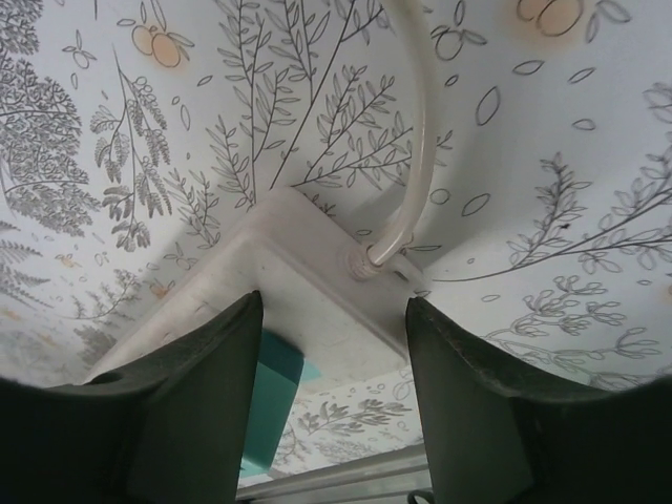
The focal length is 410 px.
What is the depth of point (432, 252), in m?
0.15
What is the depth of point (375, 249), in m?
0.15
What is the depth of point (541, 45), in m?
0.10
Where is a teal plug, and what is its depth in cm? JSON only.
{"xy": [275, 390], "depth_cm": 15.3}
